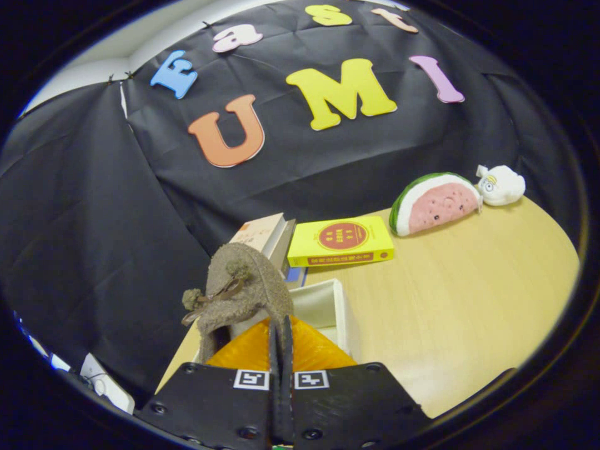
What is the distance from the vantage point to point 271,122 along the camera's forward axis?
0.698 meters

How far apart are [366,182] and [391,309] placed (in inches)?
23.26

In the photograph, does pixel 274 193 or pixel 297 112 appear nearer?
pixel 297 112

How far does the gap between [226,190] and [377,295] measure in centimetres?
77.8

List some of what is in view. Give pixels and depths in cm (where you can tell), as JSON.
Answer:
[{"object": "watermelon-slice plush", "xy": [434, 204], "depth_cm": 46.2}, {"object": "yellow book", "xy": [340, 241], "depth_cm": 53.1}, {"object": "wooden worktop", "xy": [458, 312]}, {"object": "white plush toy", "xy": [500, 184]}]

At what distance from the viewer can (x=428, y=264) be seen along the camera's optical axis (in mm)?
399

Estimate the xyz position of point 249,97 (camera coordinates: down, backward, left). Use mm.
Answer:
(-603, -642, 198)

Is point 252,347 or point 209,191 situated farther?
point 209,191

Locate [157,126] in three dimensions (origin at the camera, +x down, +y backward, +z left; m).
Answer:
(-0.571, -0.688, 0.696)

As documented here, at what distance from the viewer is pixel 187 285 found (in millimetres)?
860

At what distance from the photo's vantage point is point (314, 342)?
103 mm

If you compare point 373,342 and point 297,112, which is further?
point 297,112

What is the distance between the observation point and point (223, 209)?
2.958 feet

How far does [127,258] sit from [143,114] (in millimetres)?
844

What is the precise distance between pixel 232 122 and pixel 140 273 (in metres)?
0.862

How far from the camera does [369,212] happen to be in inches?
32.92

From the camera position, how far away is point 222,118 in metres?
0.697

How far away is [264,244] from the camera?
1.818 feet
